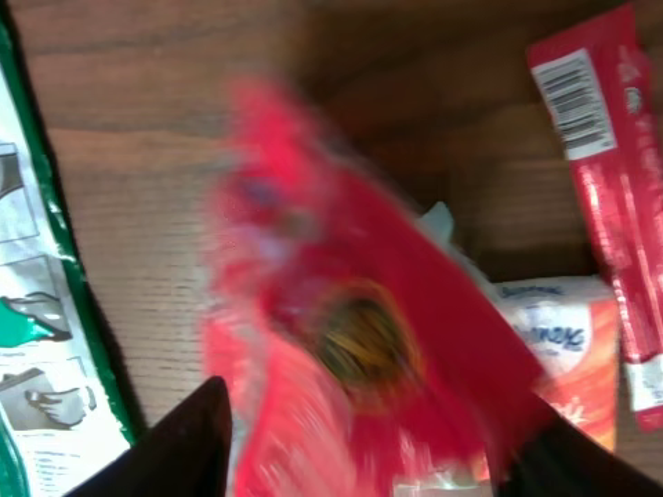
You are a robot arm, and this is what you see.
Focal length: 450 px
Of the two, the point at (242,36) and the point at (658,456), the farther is the point at (658,456).
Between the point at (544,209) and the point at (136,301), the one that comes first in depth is the point at (544,209).
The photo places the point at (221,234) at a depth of eighteen centimetres.
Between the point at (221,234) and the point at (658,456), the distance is twenty-one centimetres.
